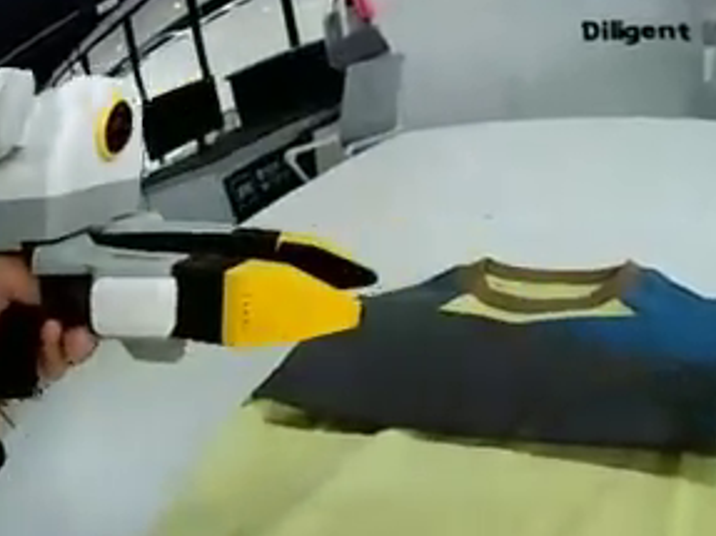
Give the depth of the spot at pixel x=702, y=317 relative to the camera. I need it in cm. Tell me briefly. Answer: Looks like 29.7 cm.
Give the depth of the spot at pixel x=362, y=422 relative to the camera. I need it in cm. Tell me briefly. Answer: Looks like 31.6 cm.
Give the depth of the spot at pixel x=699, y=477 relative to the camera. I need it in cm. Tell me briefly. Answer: Looks like 19.4 cm.
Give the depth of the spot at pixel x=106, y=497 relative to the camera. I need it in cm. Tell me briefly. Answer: Looks like 35.4 cm.
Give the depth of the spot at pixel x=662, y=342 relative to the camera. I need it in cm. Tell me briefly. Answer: Looks like 28.4 cm.
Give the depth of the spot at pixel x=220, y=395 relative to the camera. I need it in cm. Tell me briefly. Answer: Looks like 41.7 cm.
